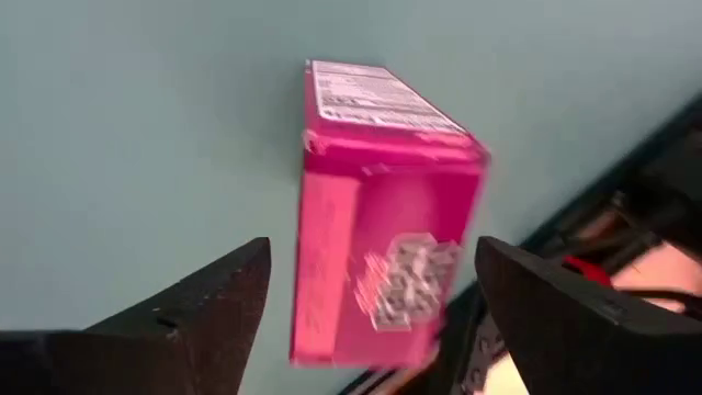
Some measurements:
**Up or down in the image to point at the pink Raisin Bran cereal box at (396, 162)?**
up

